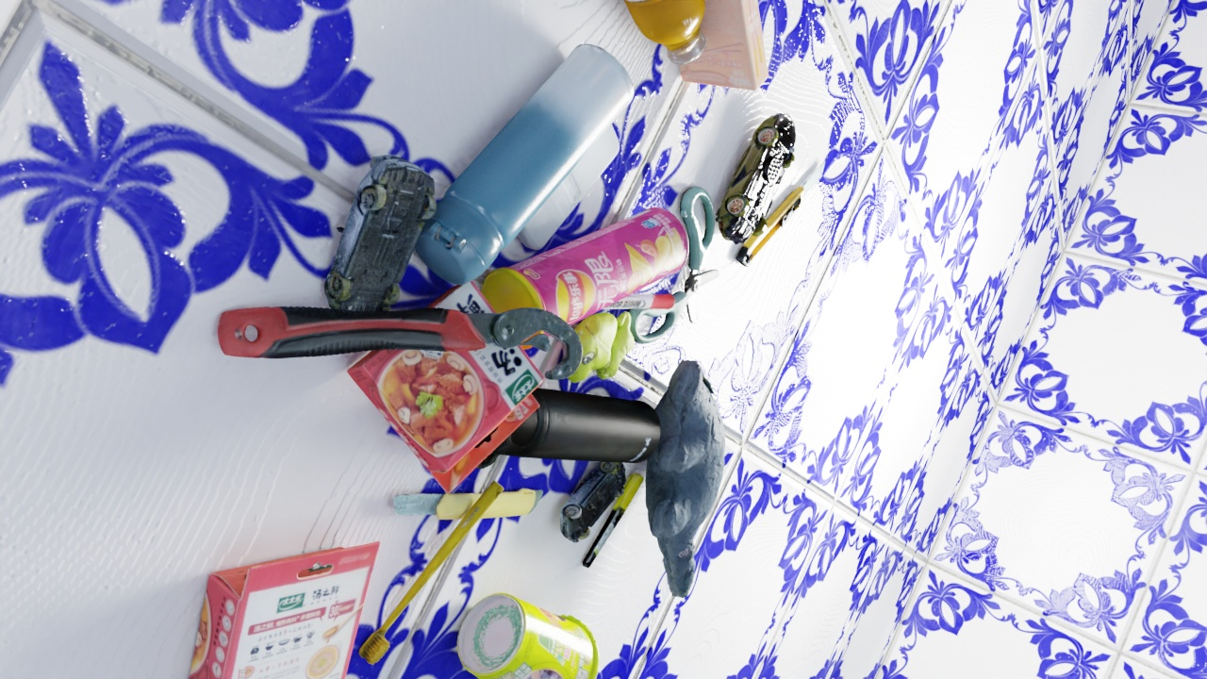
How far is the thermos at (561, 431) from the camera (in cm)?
83.9
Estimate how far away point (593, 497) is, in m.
0.93
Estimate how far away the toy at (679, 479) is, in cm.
100.0
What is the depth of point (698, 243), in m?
0.93
